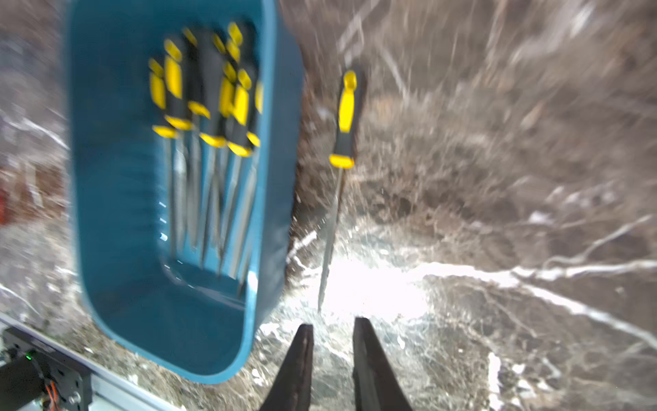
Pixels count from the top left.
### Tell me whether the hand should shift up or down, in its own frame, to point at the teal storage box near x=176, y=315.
For pointing at the teal storage box near x=176, y=315, the required vertical shift in gripper coordinates is down.

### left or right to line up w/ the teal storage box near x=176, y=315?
Relative to the gripper, the teal storage box is on the left.

